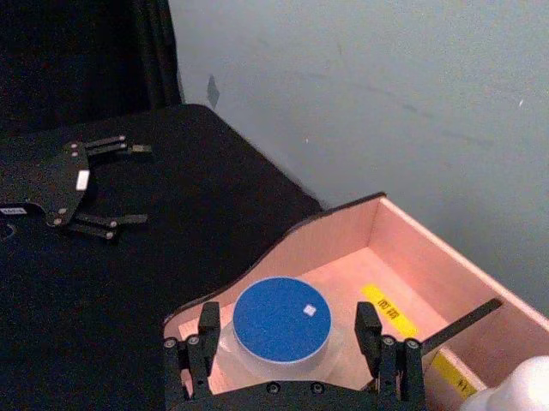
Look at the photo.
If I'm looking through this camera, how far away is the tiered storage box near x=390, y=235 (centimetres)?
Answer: About 26.9 centimetres.
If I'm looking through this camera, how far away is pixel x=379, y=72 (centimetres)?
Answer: About 32.7 centimetres.
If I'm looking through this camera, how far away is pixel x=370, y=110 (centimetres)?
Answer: About 35.6 centimetres.
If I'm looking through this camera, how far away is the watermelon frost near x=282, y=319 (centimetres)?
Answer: About 17.7 centimetres.
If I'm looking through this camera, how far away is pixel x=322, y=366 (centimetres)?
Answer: About 17.5 centimetres.
